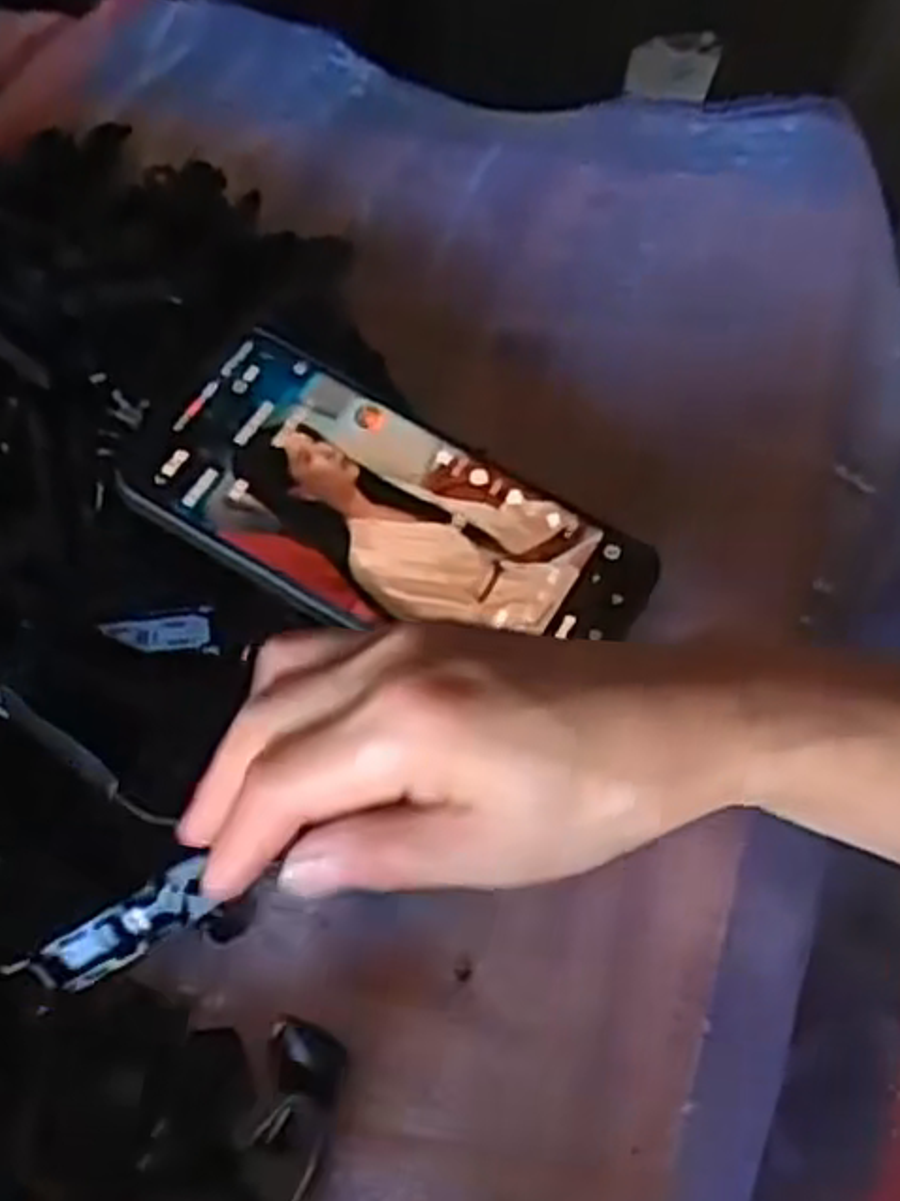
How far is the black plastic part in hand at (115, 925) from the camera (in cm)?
33.1
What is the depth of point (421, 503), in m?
0.384
